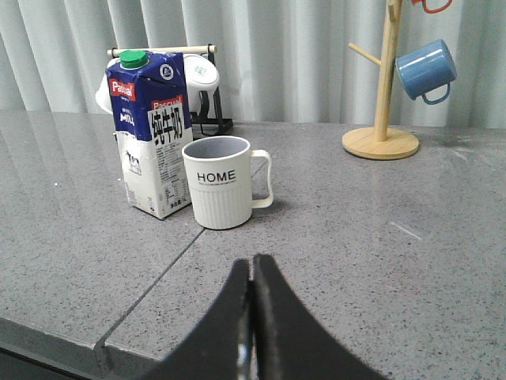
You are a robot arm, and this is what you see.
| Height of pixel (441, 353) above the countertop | 0.0 centimetres. |
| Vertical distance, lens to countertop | 26.0 centimetres. |
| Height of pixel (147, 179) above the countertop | 6.0 centimetres. |
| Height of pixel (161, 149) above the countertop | 9.7 centimetres. |
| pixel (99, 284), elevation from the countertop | 0.0 centimetres. |
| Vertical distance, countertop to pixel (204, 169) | 8.5 centimetres. |
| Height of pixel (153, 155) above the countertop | 9.3 centimetres. |
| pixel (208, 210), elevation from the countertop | 2.8 centimetres. |
